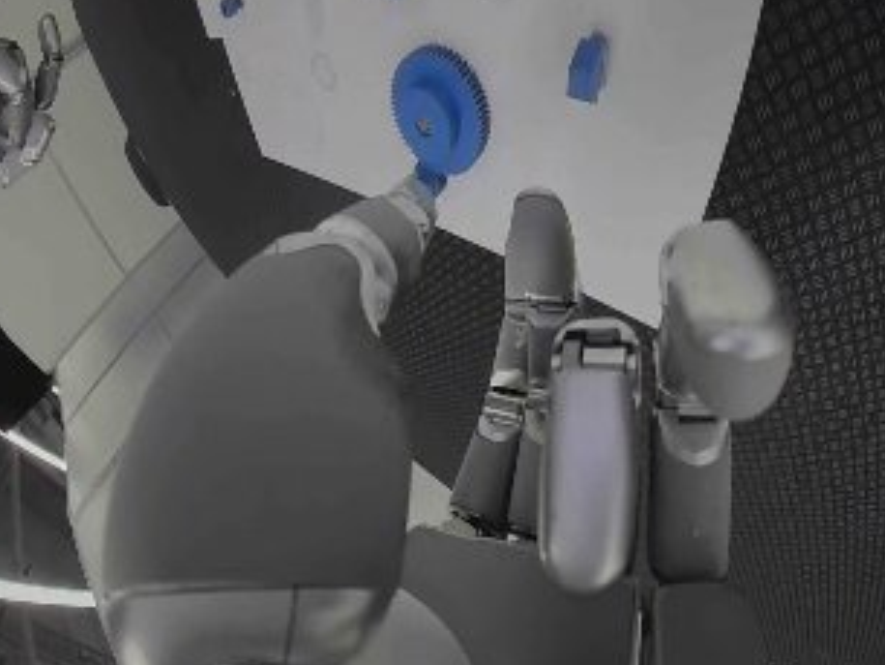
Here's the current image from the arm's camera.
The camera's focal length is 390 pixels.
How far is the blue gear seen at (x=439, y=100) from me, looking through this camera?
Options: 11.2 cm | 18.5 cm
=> 18.5 cm
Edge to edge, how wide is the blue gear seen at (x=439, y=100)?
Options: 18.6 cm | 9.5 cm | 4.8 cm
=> 4.8 cm
